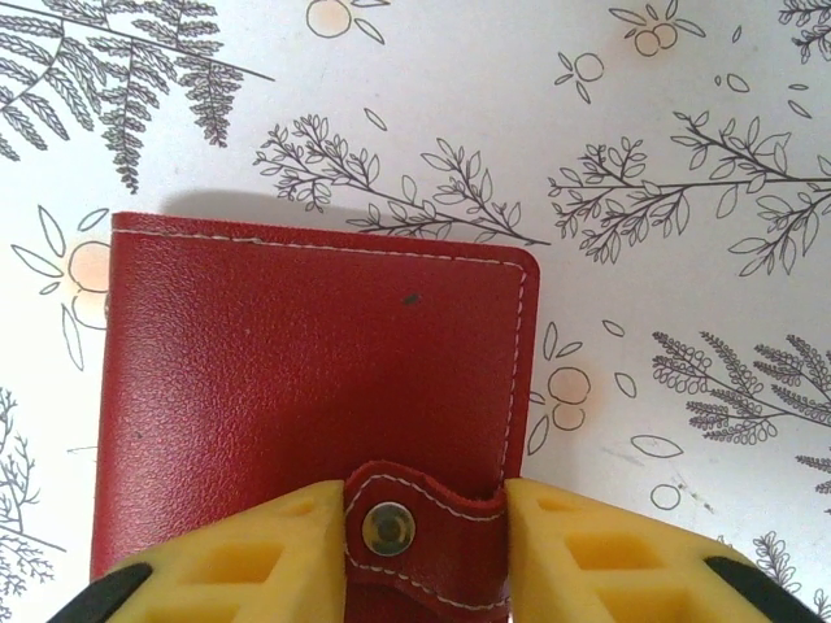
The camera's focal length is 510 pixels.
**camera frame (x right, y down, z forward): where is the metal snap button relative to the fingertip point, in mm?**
(-6, 0, -10)

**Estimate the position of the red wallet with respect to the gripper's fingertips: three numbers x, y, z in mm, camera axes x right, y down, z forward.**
(-25, -27, -6)

